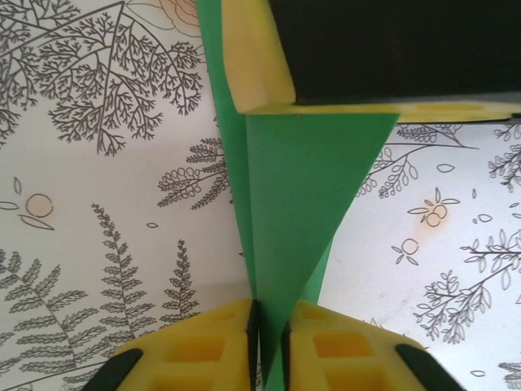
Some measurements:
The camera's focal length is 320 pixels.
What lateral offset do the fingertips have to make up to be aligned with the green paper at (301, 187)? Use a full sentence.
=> Laterally, the green paper at (301, 187) lies away from the gripper tips by 0.007 m right.
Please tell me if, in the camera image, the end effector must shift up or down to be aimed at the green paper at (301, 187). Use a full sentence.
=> In image space, the end effector points at the green paper at (301, 187) after moving up.
